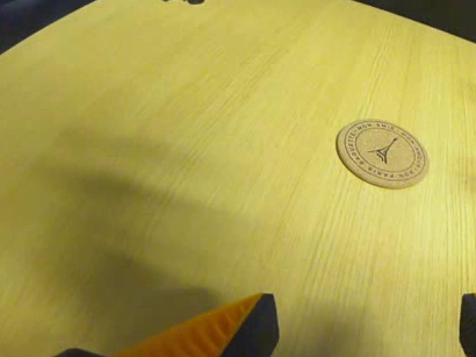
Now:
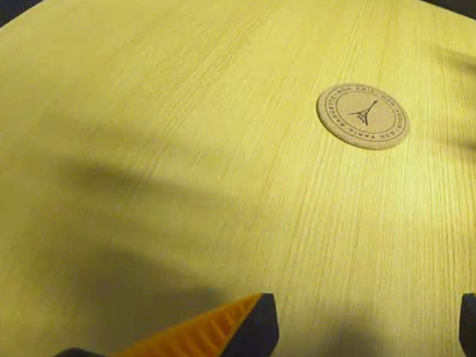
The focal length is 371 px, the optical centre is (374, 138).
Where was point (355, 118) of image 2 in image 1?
[375, 155]
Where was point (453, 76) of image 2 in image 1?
[475, 112]
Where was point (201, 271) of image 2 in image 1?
[214, 302]
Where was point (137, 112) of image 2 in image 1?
[156, 137]
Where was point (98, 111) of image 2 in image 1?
[116, 133]
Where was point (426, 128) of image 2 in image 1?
[446, 165]
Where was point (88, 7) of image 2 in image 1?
[111, 25]
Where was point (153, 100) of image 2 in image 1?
[173, 126]
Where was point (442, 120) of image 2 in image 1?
[463, 157]
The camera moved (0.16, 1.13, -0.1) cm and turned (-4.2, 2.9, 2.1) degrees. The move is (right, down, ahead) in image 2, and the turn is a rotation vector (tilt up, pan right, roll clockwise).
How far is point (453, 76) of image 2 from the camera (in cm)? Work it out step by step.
In image 1: (475, 112)
Lens distortion: too large to triangulate
Depth ≈ 47.7 cm
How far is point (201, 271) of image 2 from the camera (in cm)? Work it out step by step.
In image 1: (214, 302)
Lens distortion: too large to triangulate
Depth ≈ 20.0 cm
